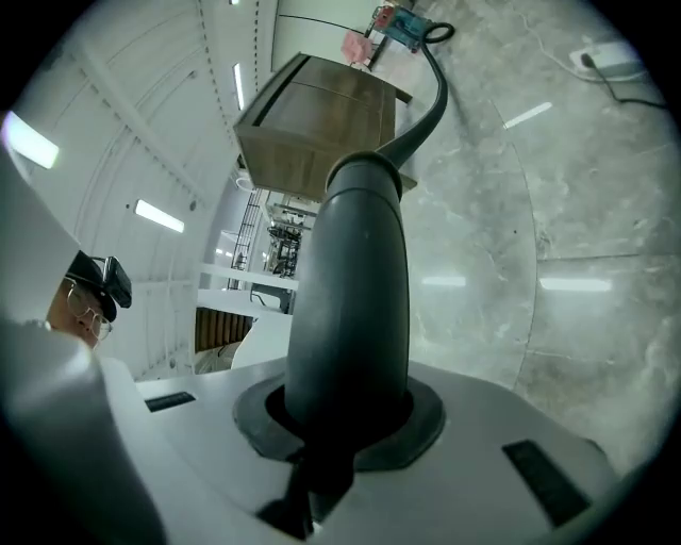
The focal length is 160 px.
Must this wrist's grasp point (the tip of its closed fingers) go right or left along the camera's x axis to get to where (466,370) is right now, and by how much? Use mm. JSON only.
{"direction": "right", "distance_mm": 317}

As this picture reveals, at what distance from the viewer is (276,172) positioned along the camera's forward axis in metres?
0.684

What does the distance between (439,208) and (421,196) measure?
0.127 meters

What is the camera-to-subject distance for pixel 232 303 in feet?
10.961

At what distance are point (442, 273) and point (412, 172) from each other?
0.503m

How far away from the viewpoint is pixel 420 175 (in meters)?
0.590

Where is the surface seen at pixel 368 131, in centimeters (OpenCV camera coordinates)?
(11.3, -59.2, 54.6)

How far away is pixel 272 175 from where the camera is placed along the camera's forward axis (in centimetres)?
70.3

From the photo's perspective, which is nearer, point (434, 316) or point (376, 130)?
point (434, 316)

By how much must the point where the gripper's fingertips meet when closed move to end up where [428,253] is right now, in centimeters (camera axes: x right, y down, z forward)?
(30.5, -11.9, 41.1)

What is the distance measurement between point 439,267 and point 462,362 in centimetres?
28.0

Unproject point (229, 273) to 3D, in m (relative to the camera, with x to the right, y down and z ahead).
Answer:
(-2.423, 0.001, 3.096)

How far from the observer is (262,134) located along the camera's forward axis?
0.441 m

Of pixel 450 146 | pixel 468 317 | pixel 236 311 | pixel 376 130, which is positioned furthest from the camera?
pixel 236 311

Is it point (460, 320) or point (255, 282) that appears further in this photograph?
point (255, 282)

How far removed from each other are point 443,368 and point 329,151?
0.813 m

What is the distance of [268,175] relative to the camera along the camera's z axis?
70.4cm

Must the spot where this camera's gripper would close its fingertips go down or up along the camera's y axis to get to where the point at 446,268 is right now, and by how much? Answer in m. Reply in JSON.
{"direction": "up", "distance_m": 0.066}

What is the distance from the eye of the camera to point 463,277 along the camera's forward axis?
14.88 inches

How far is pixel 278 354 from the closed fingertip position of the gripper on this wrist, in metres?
0.547

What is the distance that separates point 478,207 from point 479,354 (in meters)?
0.382

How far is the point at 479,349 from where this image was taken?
29.3 centimetres

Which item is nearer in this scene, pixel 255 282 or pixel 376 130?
pixel 376 130

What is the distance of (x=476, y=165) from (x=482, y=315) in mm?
427

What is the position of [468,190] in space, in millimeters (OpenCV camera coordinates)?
(376, -246, 376)

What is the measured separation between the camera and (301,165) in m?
0.622

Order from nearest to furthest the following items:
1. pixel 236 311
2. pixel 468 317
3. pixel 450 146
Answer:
pixel 468 317, pixel 450 146, pixel 236 311
